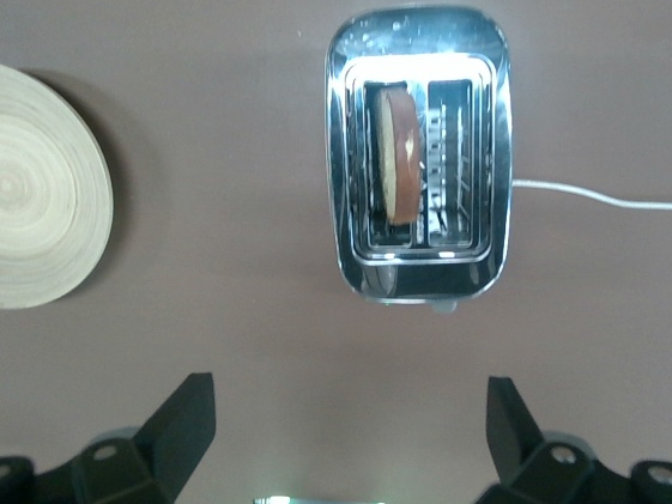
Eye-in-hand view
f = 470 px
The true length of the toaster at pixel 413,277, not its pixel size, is 9.7 in.
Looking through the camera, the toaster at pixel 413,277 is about 16.0 in away.
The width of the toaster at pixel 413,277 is 6.1 in.
